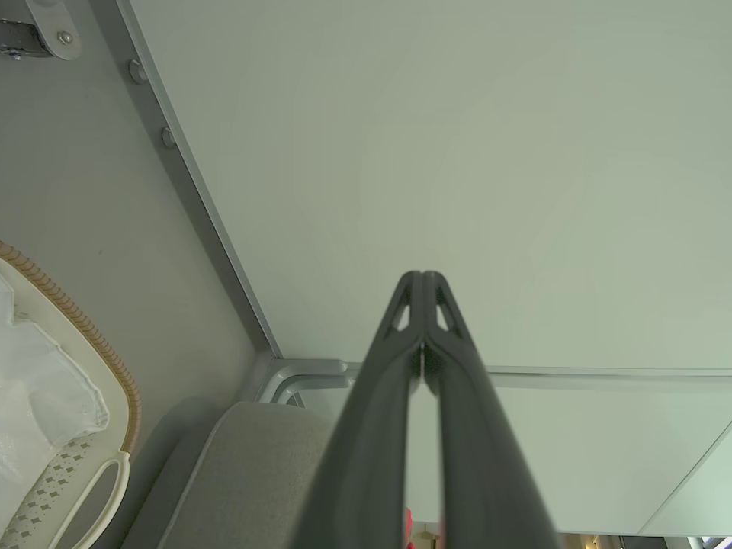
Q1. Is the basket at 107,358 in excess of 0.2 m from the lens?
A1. Yep

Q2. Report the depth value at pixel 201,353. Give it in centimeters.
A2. 76.0 cm

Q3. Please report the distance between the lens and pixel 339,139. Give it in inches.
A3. 21.9 in

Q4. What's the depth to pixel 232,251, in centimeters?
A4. 72.8 cm

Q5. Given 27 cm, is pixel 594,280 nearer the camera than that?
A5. Nope

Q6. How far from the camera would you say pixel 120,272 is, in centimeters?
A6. 58.8 cm

